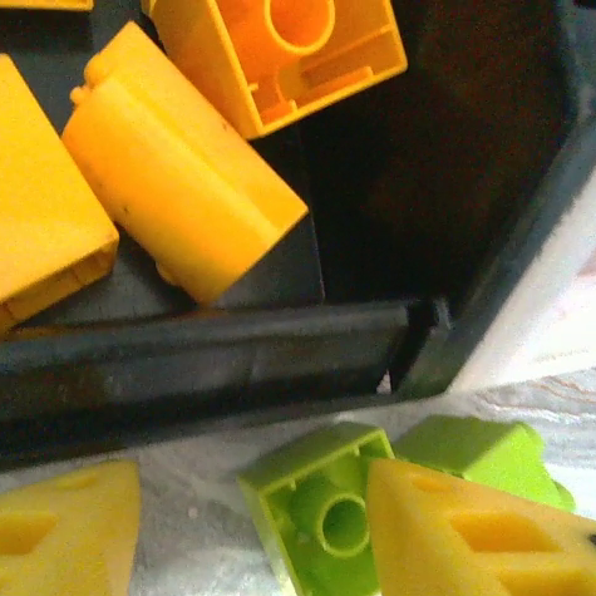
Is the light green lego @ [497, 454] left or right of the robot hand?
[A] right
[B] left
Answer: [A] right
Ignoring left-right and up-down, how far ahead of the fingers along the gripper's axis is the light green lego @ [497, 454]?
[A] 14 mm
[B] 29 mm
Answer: [A] 14 mm
